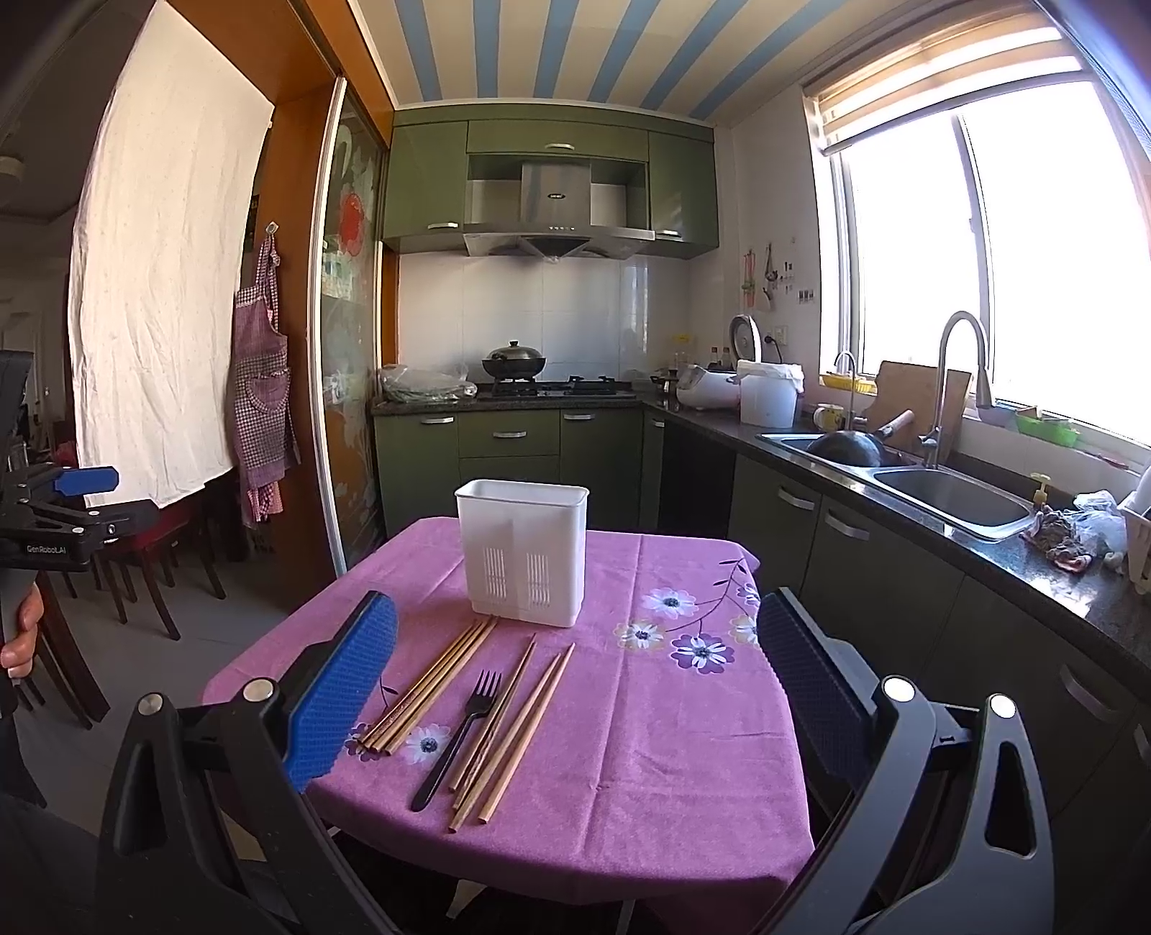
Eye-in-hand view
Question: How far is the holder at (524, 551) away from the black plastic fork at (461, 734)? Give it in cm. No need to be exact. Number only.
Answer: 21

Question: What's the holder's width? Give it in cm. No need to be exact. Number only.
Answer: 14

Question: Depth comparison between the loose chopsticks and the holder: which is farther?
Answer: holder

